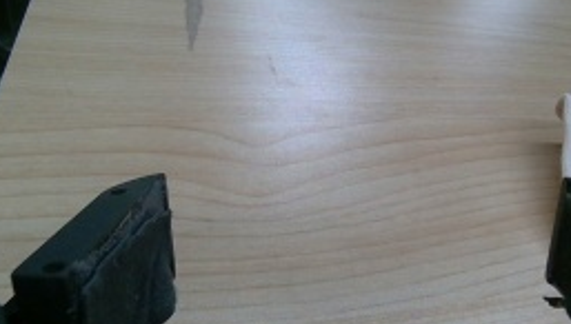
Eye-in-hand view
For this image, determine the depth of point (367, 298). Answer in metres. About 0.135m
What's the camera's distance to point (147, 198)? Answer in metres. About 0.088m
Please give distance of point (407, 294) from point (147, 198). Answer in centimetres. About 8.5cm
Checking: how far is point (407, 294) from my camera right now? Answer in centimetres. About 13.8cm
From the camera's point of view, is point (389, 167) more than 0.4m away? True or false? False
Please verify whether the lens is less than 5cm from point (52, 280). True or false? False
